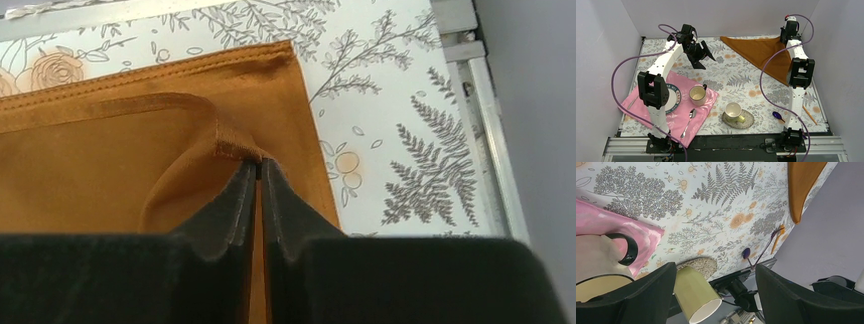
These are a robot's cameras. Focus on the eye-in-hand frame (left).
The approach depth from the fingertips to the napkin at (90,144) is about 36 millimetres.
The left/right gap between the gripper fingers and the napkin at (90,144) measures 85 millimetres left.
